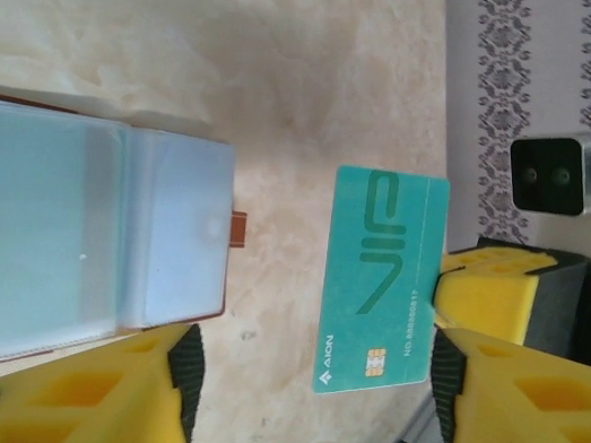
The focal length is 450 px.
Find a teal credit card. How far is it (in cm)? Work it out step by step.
Position in the image: (388, 215)
Opposite edges: (369, 388), (394, 173)
Size in the image = √((394 - 369)² + (388 - 173)²) = 216 px
Physical size ≈ 8.5 cm
Distance = focal length · physical size / size in the image = 450 · 8.5 / 216 = 17.7 cm
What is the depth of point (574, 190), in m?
0.222
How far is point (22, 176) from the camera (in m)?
0.170
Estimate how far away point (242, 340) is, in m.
0.292
